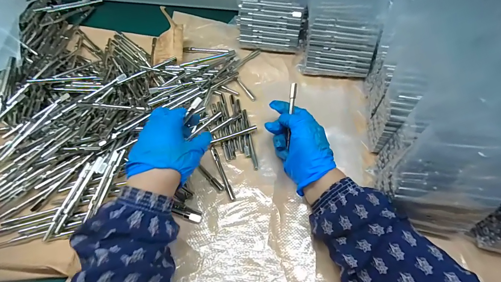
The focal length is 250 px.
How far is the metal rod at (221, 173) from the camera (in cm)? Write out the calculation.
Edge pixels: (211, 146), (233, 201)
Real size: about 9.1 cm
Size in pixels = sqrt((233 - 211)^2 + (201 - 146)^2) = 59 px
Depth = focal length * real size / size in pixels = 250 * 9.1 / 59 = 38.6 cm
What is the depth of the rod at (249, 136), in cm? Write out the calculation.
Edge pixels: (247, 114), (254, 169)
Real size: about 8.9 cm
Size in pixels = sqrt((254 - 247)^2 + (169 - 114)^2) = 55 px
Depth = focal length * real size / size in pixels = 250 * 8.9 / 55 = 40.5 cm
